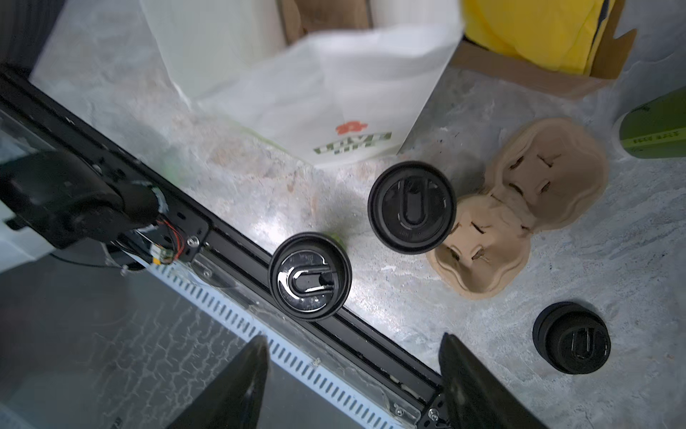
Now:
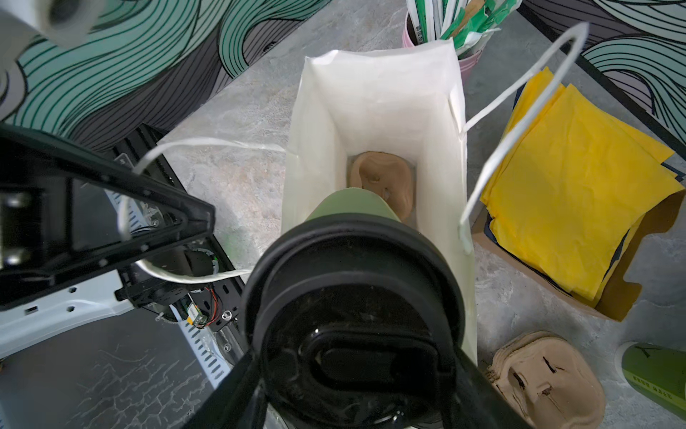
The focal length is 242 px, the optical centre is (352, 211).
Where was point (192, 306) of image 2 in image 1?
[153, 246]
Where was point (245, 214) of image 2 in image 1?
[172, 128]
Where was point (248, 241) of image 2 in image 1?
[187, 157]
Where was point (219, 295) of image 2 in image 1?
[176, 224]
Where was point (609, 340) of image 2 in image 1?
[603, 119]
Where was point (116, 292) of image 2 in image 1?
[8, 222]
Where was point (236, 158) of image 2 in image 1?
[134, 64]
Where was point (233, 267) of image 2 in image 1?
[181, 192]
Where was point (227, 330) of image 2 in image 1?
[201, 258]
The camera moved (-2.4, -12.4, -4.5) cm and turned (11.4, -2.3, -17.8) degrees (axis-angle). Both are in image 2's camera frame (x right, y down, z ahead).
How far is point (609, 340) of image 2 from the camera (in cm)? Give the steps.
Same point in image 1: (603, 119)
Lens distortion: small, but non-square pixels can throw off triangulation
Depth: about 36.7 cm
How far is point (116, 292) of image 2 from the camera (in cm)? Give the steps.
Same point in image 1: (8, 222)
Lens distortion: small
With the camera's turn undone = (8, 222) rotated by (-11.4, 2.3, 17.8) degrees = (45, 170)
Disparity in y = 170 - 292 = -122 px
Pixels from centre = 170 - 211 = -41 px
Depth = (focal length * move down - pixels from centre * move ahead) / disparity = (242 * (-12.4) - (-41) * (-4.5)) / (-122) = (-3000.8 - 184.5) / (-122) = -3185.3 / (-122) = 26.1 cm
